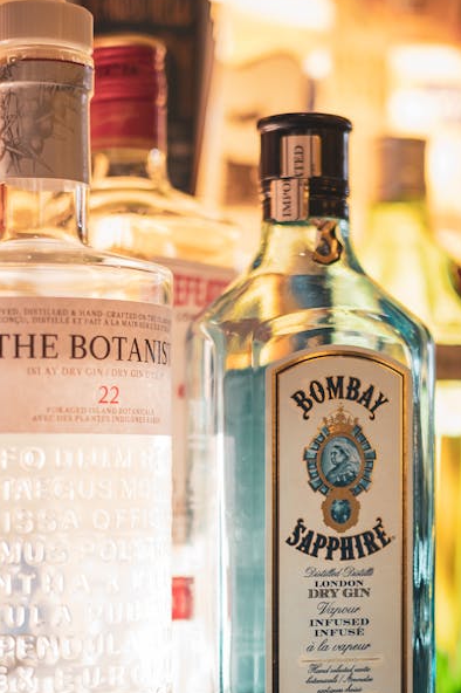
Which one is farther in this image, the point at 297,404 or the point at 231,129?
the point at 231,129

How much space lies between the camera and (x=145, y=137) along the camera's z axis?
69cm

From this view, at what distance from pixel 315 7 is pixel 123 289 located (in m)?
0.43

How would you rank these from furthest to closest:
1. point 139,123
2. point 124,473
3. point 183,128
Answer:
1. point 183,128
2. point 139,123
3. point 124,473

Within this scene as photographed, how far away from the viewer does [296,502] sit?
59 cm

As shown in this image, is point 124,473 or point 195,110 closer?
point 124,473

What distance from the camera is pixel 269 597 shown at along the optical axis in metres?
0.59

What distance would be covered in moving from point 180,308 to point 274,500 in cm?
15

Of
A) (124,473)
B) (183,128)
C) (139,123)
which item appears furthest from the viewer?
(183,128)

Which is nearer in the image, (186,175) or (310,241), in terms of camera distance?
(310,241)

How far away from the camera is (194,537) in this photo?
26.6 inches

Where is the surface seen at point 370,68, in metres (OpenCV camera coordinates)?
(0.10, -0.19, 1.09)

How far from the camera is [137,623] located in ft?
1.88

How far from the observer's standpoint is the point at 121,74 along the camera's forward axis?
2.23 ft

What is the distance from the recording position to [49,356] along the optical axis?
0.55 m

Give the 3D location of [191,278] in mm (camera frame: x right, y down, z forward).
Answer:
(-18, -31, 721)

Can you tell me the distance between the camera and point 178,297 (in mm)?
715

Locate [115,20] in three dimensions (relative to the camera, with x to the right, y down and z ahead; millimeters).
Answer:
(-58, -163, 787)

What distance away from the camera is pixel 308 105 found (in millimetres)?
930

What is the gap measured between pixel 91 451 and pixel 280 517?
0.26ft

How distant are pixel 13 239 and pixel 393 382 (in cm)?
15

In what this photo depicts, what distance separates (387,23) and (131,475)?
0.62 meters

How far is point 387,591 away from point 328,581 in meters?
0.03
